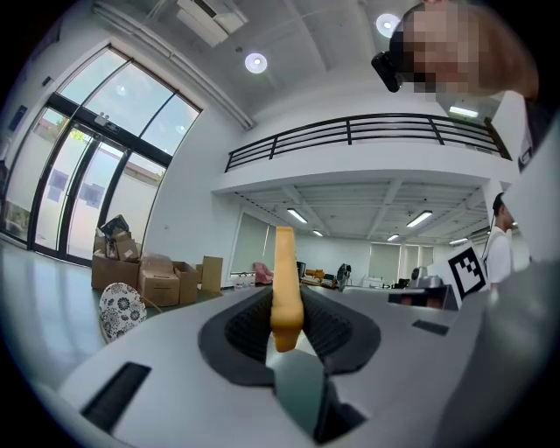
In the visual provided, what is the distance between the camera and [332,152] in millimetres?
1705

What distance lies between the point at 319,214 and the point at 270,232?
91.77 inches

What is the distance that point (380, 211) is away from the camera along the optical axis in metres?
2.75

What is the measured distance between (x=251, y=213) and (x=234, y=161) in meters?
1.80

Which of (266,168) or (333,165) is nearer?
(333,165)

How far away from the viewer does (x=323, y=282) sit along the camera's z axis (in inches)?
220.67

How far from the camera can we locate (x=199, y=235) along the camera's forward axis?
2.87 metres

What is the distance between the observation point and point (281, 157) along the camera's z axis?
2.16 metres

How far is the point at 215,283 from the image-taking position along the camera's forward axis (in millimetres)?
3106

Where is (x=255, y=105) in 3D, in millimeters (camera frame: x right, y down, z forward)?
(-857, -3829, 3386)

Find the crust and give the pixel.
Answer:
(286,284)

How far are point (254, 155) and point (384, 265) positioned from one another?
7.06 m

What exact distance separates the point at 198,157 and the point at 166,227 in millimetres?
1786

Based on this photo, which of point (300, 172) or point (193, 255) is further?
point (193, 255)

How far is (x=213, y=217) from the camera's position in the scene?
3.18 m

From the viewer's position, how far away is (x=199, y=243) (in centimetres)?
288.5

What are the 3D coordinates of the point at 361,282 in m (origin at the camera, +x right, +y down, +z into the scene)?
(3.797, 2.819, 5.458)

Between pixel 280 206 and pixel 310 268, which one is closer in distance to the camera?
pixel 280 206
